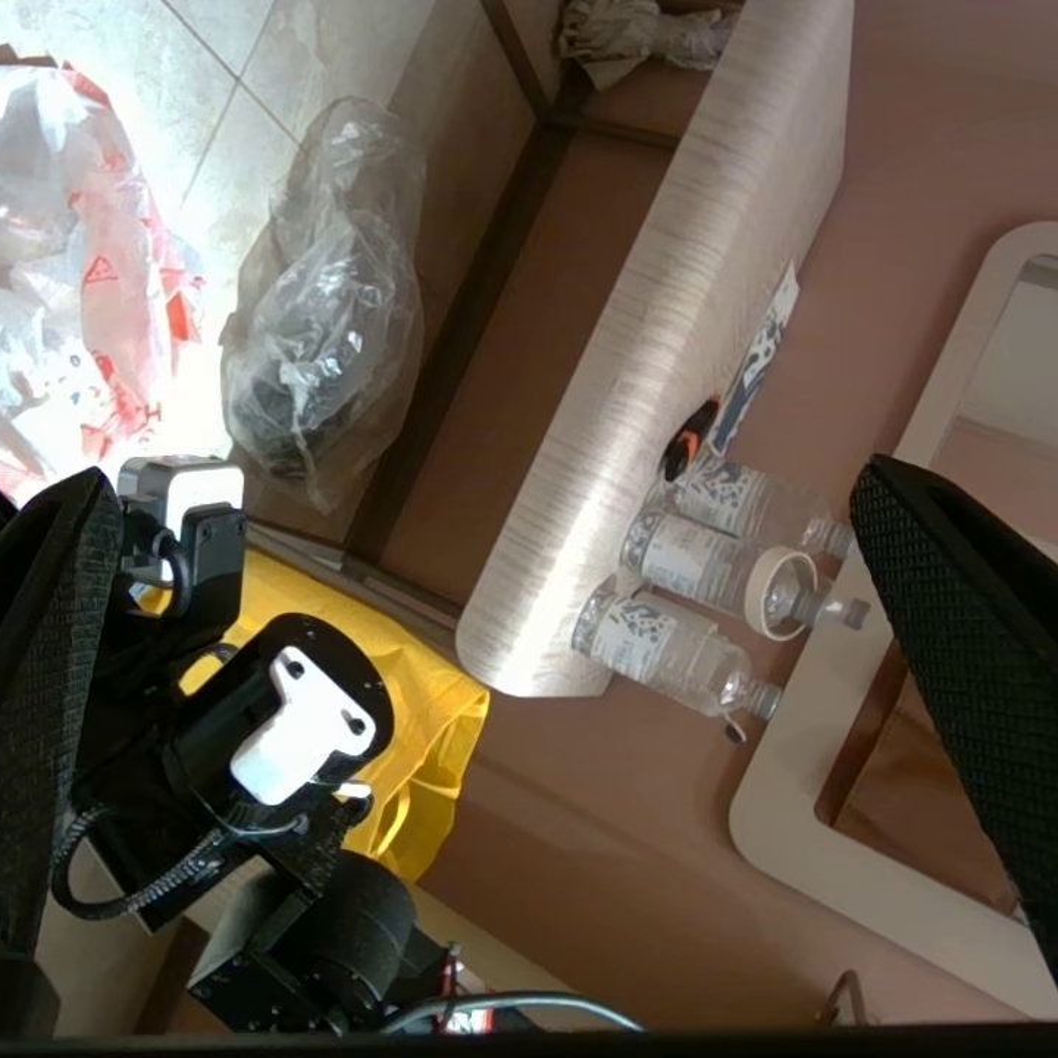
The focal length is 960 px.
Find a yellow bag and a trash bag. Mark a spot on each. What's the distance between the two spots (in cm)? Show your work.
Yellow bag: pixel (437, 695), depth ≈ 82.2 cm
Trash bag: pixel (319, 369), depth ≈ 84.3 cm
Gap across the image ≈ 30.2 cm
Depth gap = 84.3 - 82.2 = 2.1 cm
Total distance = √(gap across the image² + depth gap²) = √(30.2² + 2.1²) = 30.3 cm
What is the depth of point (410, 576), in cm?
121.9
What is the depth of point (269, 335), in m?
0.861
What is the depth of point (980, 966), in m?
0.897
